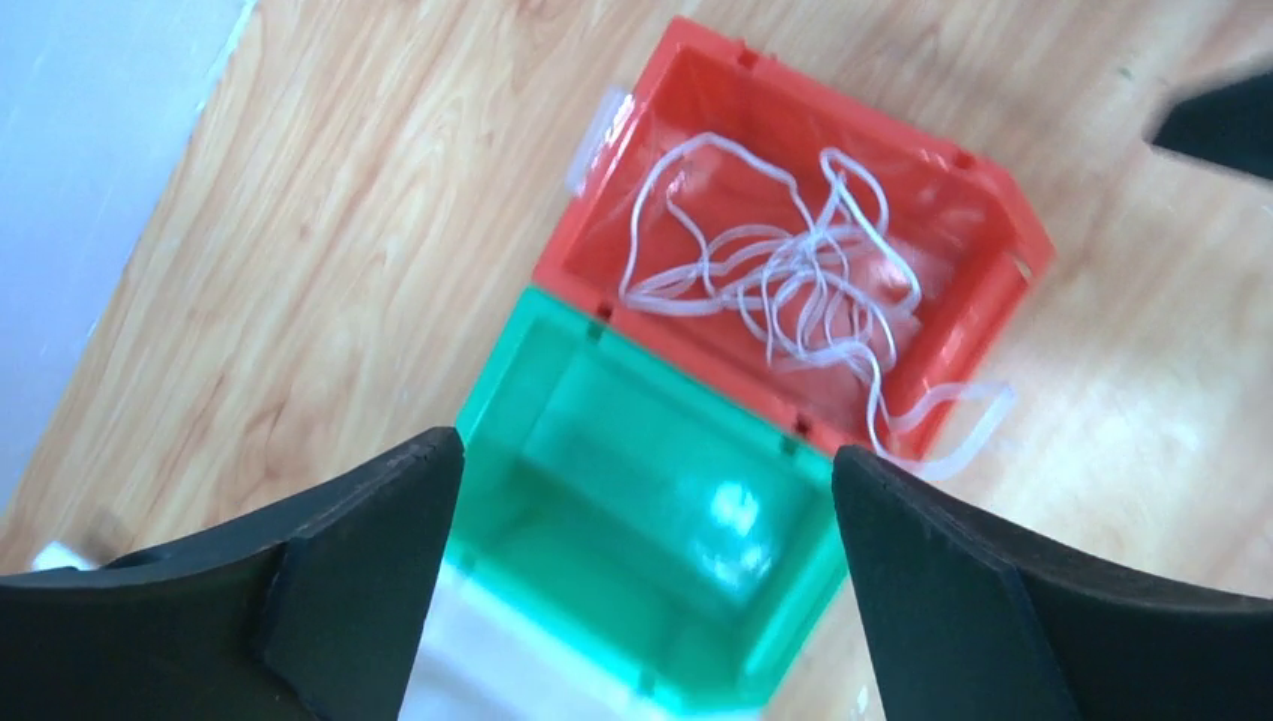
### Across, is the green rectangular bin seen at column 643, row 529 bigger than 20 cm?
No.

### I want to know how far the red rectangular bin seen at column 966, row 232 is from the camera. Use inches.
Somewhere near 10.7 in.

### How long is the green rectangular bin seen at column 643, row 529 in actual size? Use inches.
It's 7.0 in long.

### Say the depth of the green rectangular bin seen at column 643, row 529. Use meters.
0.337 m from the camera.

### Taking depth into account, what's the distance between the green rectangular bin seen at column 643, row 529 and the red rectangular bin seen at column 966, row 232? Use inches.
Straight line: 8.2 in.

